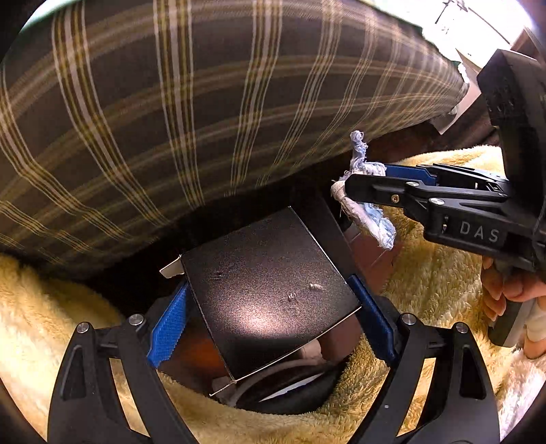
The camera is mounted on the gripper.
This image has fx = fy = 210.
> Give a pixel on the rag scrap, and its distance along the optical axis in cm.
(x=369, y=212), 13 cm
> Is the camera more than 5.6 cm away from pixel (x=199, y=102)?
yep
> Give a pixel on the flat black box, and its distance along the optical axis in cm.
(x=270, y=290), 9 cm
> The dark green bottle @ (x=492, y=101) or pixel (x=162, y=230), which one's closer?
not found
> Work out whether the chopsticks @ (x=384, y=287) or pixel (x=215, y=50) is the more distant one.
can't see any chopsticks
